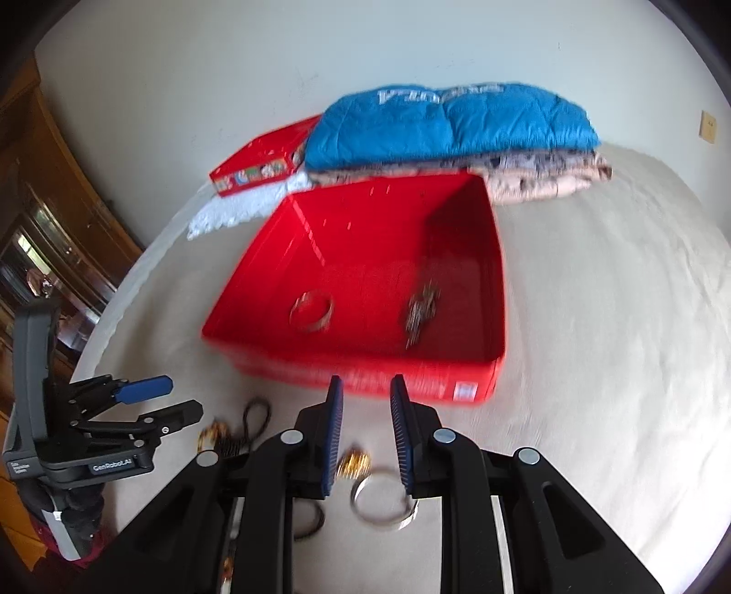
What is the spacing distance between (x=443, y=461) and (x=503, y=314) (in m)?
0.117

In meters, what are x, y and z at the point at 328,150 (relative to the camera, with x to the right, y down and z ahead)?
(-0.058, -0.253, 0.389)

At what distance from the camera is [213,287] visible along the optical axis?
37.8 centimetres

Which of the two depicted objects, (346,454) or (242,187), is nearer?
(346,454)

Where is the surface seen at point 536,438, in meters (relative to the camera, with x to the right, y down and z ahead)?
(0.126, 0.094, 0.164)

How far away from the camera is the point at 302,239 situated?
1.234ft

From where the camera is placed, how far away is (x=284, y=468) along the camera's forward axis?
6.3 cm

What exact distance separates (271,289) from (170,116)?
34.00 inches

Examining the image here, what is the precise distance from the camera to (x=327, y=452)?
7.3 cm

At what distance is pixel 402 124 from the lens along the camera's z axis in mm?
340

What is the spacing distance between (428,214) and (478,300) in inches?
5.47

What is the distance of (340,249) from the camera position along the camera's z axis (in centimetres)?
34.5

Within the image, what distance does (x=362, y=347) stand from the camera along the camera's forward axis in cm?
25.2

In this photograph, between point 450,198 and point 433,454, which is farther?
point 450,198

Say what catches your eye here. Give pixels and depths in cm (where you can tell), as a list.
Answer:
- gold trinket (353, 464): 18.7 cm
- wooden cabinet (55, 215)
- small red printed box (261, 169): 48.3 cm
- thin metal bangle (312, 313)
- red bin (283, 363): 20.8 cm
- blue padded jacket (448, 124): 32.0 cm

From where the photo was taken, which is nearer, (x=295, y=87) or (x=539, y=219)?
(x=539, y=219)

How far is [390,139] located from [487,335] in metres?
0.304

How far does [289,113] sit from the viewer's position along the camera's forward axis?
0.580 m
